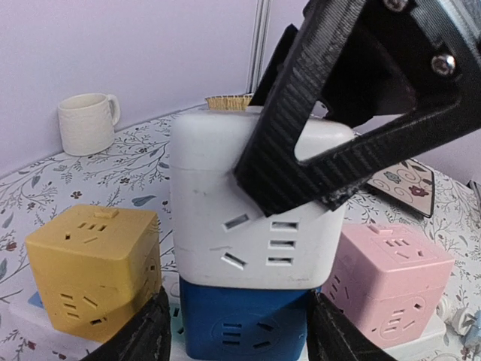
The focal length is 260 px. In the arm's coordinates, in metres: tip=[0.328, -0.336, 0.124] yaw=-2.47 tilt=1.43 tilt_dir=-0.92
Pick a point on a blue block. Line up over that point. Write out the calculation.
Blue block: pixel (231, 323)
Where the gripper would land: (239, 306)
Gap right in the picture ~ -0.002 m
Gap up in the picture ~ -0.005 m
Picture right, in the arm's axes = (cos(yaw), sin(yaw)) = (cos(-2.47), sin(-2.47)) = (-0.783, -0.622)
Picture up, in the arm's axes = (-sin(yaw), cos(yaw)) = (0.622, -0.783)
Move = gap right * picture right + gap up * picture up = -0.002 * (-0.783, -0.622) + (-0.005) * (0.622, -0.783) = (-0.002, 0.005) m
New position = tip + move = (0.328, -0.336) + (-0.002, 0.005) = (0.326, -0.331) m
Length of the move = sqrt((-0.002)**2 + 0.005**2) = 0.005 m
Lined up to begin with (within 0.02 m)? 0.005 < 0.02, so yes
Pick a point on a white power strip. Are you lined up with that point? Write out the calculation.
White power strip: pixel (76, 347)
Where the gripper would land: (239, 306)
Gap right in the picture ~ -0.089 m
Gap up in the picture ~ -0.017 m
Picture right, in the arm's axes = (cos(yaw), sin(yaw)) = (cos(-2.47), sin(-2.47)) = (-0.783, -0.622)
Picture up, in the arm's axes = (-sin(yaw), cos(yaw)) = (0.622, -0.783)
Move = gap right * picture right + gap up * picture up = -0.089 * (-0.783, -0.622) + (-0.017) * (0.622, -0.783) = (0.059, 0.069) m
New position = tip + move = (0.328, -0.336) + (0.059, 0.069) = (0.387, -0.267) m
Length of the move = sqrt(0.059**2 + 0.069**2) = 0.091 m
Lined up (within 0.02 m)? 0.091 >= 0.02, so no
